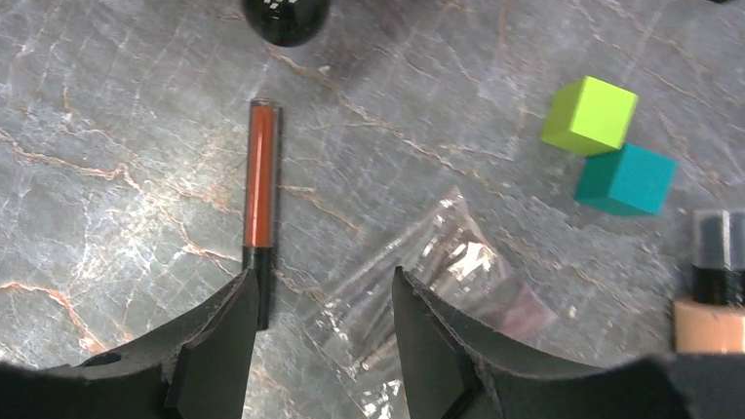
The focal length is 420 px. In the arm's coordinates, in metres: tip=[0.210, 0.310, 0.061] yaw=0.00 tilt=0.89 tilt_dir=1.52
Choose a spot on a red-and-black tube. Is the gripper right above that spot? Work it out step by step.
Red-and-black tube: pixel (263, 123)
Where the gripper would land: (320, 267)
Offset right in the picture ≈ -0.025 m
Offset up in the picture ≈ 0.065 m
Picture right, in the arm's axes = (cos(yaw), sin(yaw)) = (cos(0.00), sin(0.00)) = (1.000, 0.000)
Picture up, in the arm's axes = (-sin(yaw), cos(yaw)) = (0.000, 1.000)
Move = offset right × picture right + offset up × picture up = -0.025 × (1.000, 0.000) + 0.065 × (0.000, 1.000) = (-0.025, 0.065) m
Target = tip + move = (0.210, 0.310) + (-0.025, 0.065) = (0.185, 0.375) m
Distance to move = √((-0.025)² + 0.065²) = 0.070 m
Lined up (within 0.02 m)? 0.070 ≥ 0.02, so no
